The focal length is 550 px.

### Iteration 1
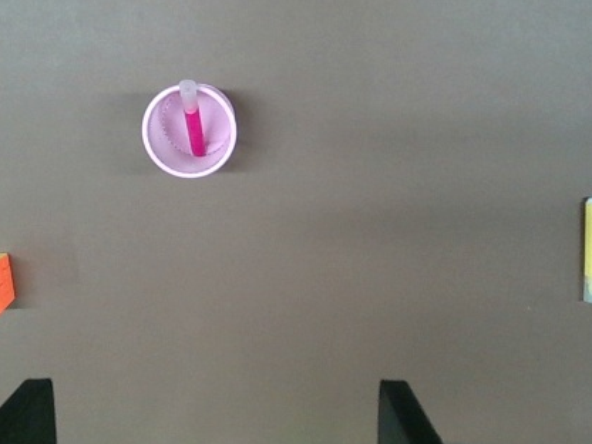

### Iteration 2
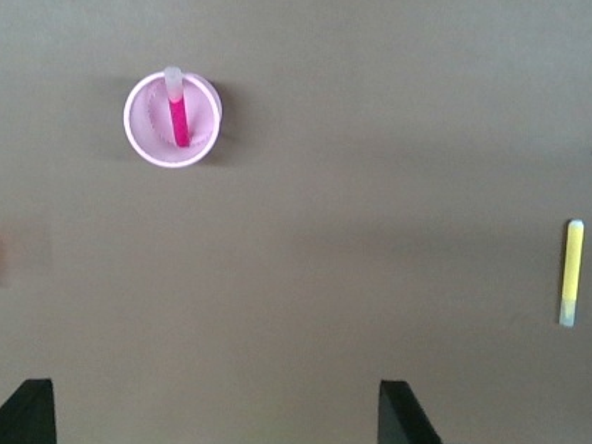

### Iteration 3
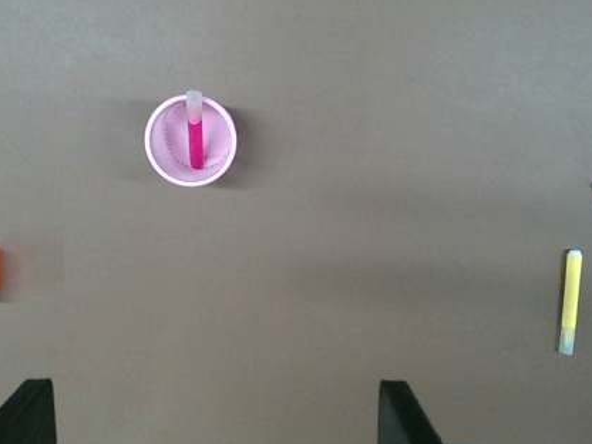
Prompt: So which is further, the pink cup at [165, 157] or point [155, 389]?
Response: point [155, 389]

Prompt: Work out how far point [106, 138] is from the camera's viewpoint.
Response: around 62.0 centimeters

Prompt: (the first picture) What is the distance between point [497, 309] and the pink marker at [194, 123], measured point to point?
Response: around 43.6 centimeters

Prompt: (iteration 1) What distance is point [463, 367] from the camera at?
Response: around 72.1 centimeters

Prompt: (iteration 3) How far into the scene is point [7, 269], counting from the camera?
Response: around 64.1 centimeters

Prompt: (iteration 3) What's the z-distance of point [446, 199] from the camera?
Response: around 66.7 centimeters

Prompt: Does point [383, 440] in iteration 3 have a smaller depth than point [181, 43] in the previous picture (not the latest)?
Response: yep

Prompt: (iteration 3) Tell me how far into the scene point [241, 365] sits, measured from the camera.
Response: around 68.8 centimeters

